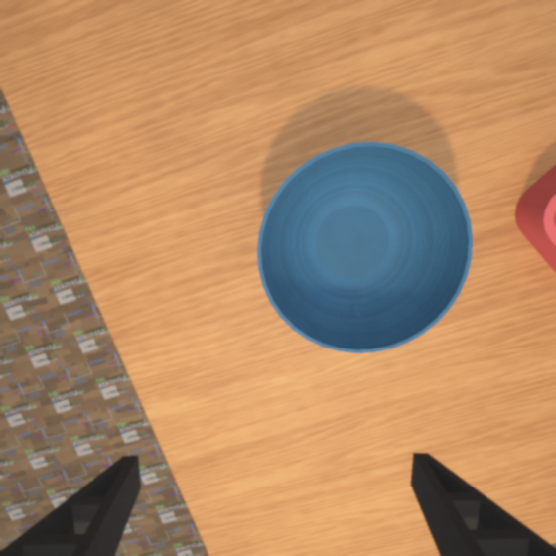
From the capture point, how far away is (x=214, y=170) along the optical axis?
1.138ft

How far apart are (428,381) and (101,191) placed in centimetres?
33.9

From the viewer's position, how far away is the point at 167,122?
0.338m

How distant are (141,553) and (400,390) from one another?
1350 mm

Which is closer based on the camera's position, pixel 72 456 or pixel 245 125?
pixel 245 125

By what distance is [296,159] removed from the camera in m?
0.344

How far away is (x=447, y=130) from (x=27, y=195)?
1.076 m

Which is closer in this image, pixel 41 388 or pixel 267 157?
pixel 267 157

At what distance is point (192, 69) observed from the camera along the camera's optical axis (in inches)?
12.93

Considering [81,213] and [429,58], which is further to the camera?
[81,213]

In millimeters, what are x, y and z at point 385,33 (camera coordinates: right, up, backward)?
(83, 188, -320)

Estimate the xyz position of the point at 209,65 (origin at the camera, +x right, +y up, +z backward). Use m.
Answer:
(-0.054, 0.168, -0.327)

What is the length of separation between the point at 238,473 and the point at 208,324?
0.161 m

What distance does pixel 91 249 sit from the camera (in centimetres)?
36.5

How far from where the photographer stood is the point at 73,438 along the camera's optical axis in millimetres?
1242

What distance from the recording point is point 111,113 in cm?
33.7

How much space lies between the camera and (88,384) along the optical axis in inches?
47.16

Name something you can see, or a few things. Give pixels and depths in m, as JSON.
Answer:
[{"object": "bowl", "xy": [364, 247], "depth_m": 0.356}]
